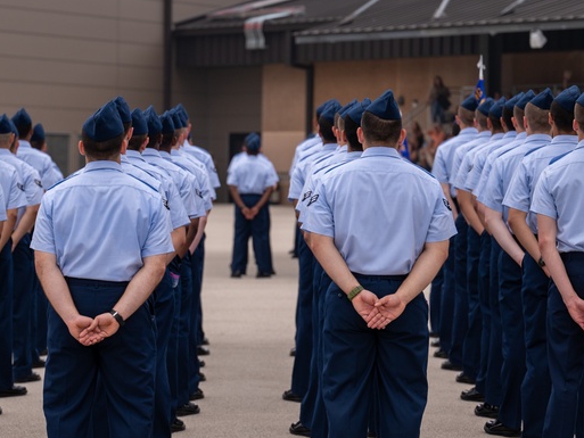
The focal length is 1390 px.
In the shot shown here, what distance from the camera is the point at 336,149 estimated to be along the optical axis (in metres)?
9.65

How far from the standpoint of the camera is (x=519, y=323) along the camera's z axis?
29.7 feet

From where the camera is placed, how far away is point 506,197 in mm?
8294

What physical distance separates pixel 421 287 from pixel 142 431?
60.2 inches

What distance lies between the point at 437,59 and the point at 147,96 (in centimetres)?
974

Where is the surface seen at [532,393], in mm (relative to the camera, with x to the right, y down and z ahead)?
(1407, 1022, 8201)

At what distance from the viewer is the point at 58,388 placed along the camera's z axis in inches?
264

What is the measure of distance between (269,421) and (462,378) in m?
2.35

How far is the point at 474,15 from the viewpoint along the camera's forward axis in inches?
1410

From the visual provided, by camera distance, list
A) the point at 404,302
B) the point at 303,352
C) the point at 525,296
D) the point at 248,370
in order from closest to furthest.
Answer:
the point at 404,302
the point at 525,296
the point at 303,352
the point at 248,370

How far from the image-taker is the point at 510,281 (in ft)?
30.1

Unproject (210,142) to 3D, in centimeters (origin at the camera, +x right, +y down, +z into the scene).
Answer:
(-289, -268, 4883)

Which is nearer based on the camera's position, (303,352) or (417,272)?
(417,272)

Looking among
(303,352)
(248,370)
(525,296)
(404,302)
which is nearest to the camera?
(404,302)

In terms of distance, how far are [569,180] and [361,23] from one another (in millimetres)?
30539

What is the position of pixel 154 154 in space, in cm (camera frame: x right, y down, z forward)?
(-98, -46, 982)

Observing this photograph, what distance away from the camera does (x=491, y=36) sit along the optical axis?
40.5 metres

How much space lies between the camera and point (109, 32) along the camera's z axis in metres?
45.0

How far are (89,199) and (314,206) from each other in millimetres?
1114

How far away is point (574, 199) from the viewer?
7582 mm

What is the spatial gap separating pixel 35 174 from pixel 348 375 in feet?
17.0

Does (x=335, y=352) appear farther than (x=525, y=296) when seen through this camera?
No

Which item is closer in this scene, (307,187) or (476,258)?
(307,187)
